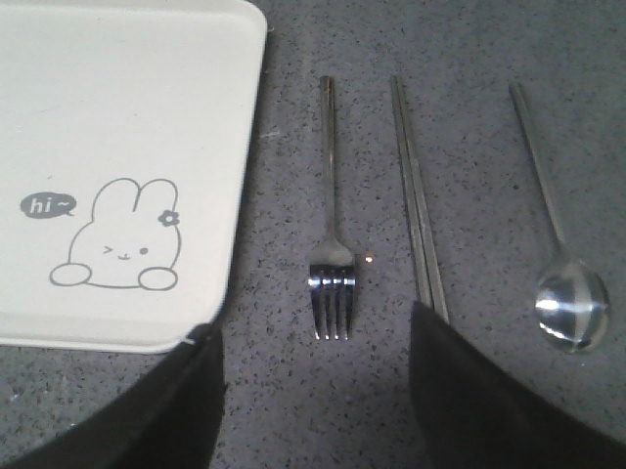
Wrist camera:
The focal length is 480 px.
Give me the range from the camera to point (572,167). Answer: The camera is 29.8 cm from point (572,167).
In this image, which is closer: point (190,398) or point (52,454)? Answer: It's point (52,454).
I want to know how far point (239,125) is from the camera. Answer: 31.3 cm.
Do you think point (611,356) or point (477,153) is closer to the camera? Answer: Closer: point (611,356)
Need depth of point (514,221) from the camera. Answer: Estimated at 27.8 cm.
If you stretched a string from point (477,153) straight to point (239,125), how long would it be? Answer: The distance is about 15.3 cm.
